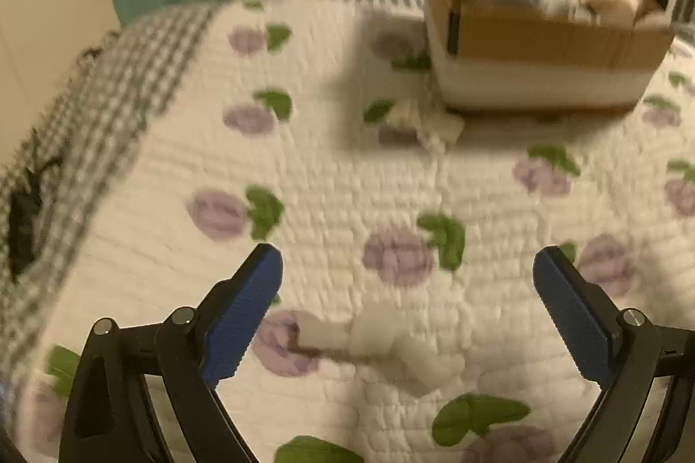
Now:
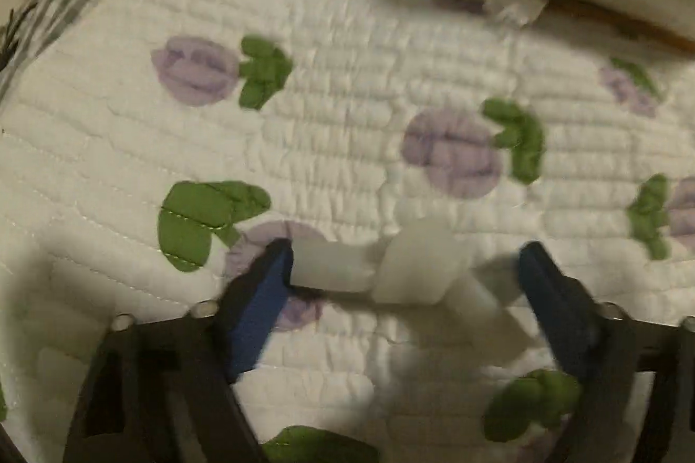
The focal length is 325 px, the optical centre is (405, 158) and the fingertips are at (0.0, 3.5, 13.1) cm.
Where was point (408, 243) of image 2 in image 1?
[367, 316]
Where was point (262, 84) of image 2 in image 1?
[264, 222]
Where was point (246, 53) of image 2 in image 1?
[250, 200]
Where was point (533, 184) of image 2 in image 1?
[457, 270]
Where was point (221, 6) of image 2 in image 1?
[226, 163]
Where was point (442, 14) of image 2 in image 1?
[385, 152]
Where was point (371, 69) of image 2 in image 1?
[337, 205]
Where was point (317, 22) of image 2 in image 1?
[296, 171]
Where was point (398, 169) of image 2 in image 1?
[361, 273]
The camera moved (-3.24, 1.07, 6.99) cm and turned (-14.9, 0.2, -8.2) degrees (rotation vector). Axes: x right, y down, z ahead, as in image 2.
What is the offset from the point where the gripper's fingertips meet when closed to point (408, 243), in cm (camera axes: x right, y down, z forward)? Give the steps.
In image 1: (367, 316)
Lens distortion: too large to triangulate
Estimated depth ≈ 10.3 cm
Right of the camera = (x - centre x) × depth / focal length = (408 - 405) × 10.3 / 325 = 0.1 cm
Down from the camera = (y - centre y) × depth / focal length = (243 - 158) × 10.3 / 325 = 2.7 cm
From the fingertips = (right, down, depth) - fingertips = (0.1, 2.7, 10.3) - (0.0, 3.5, 13.1) = (0.1, -0.8, -2.8) cm
Would closing now pinch that exact spot? maybe
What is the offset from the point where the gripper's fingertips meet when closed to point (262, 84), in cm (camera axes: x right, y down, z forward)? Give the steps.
In image 1: (264, 222)
Lens distortion: too large to triangulate
Estimated depth ≈ 13.6 cm
Right of the camera ≈ -6.5 cm
Down from the camera ≈ -3.4 cm
From the fingertips = (right, down, depth) - fingertips = (-6.5, -3.4, 13.6) - (0.0, 3.5, 13.1) = (-6.5, -6.9, 0.5) cm
Would closing now pinch that exact spot? no
